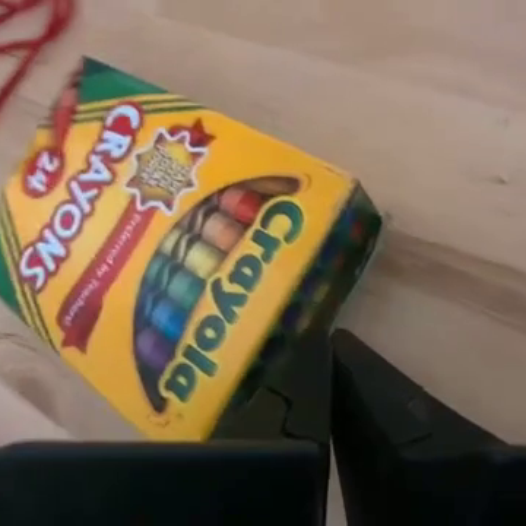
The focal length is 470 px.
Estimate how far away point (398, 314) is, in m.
0.119
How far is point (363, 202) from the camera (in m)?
0.108
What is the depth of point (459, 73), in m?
0.128
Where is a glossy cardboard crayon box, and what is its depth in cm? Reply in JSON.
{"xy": [171, 240], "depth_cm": 11.0}
